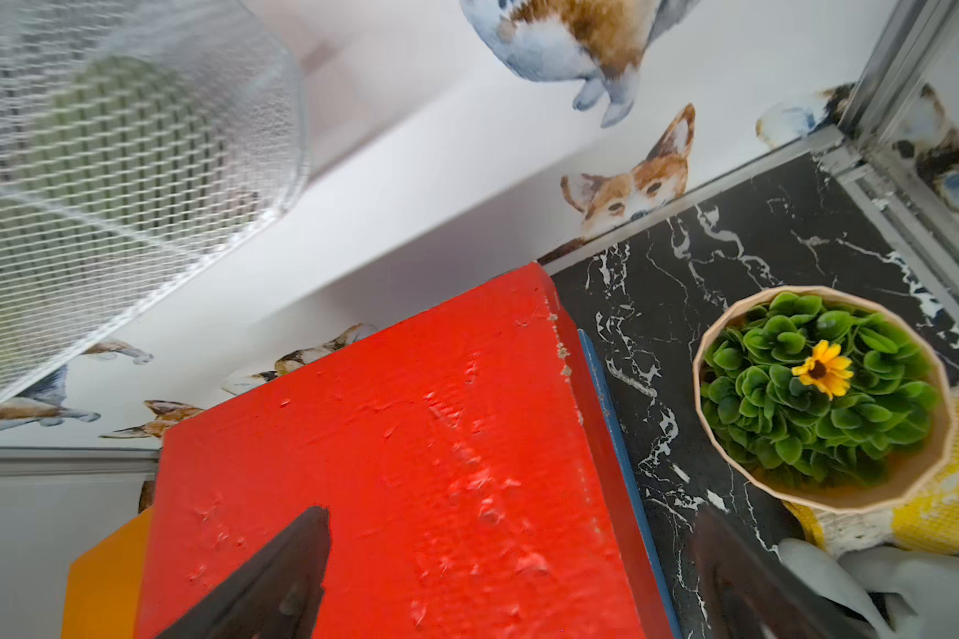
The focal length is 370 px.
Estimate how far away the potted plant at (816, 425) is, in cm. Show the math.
Physical span: about 13.8 cm
Endpoints: (792, 501), (857, 297)
Apparent span = sqrt((857 - 792)^2 + (501 - 297)^2) = 214 px
Distance from the camera = focal length * physical span / apparent span = 370 * 13.8 / 214 = 23.9 cm
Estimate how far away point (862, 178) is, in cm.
38.9
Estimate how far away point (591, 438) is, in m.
0.19
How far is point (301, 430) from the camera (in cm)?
24.8
